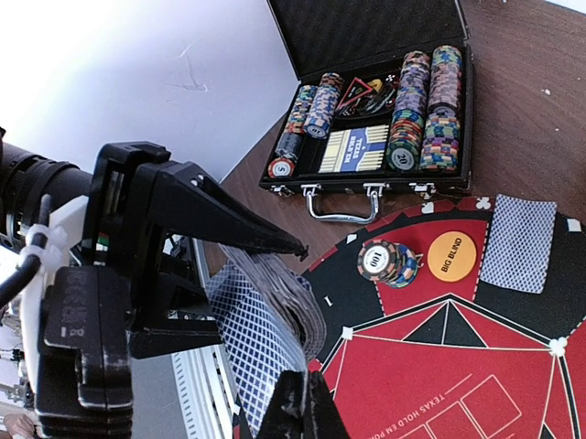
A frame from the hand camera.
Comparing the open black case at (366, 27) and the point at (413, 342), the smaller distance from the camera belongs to the point at (413, 342).
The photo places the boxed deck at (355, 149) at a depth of 37.5 cm.
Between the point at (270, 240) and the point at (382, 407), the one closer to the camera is the point at (270, 240).
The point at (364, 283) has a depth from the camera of 31.8 cm.
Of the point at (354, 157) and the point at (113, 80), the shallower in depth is the point at (354, 157).
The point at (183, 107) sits 55.6 cm from the camera.
